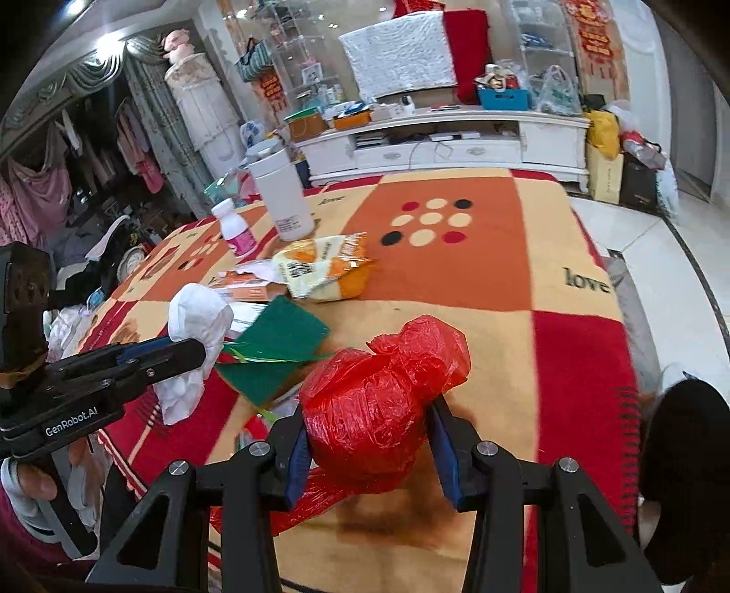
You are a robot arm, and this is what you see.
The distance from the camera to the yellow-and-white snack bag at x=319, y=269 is 25.9cm.
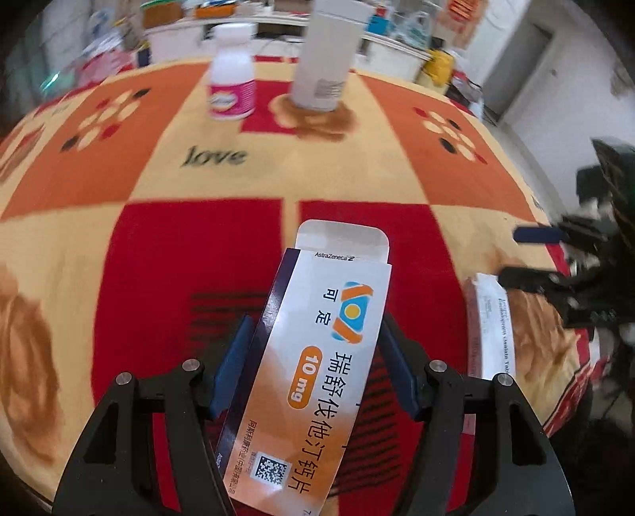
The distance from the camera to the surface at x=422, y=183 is 22.5cm.
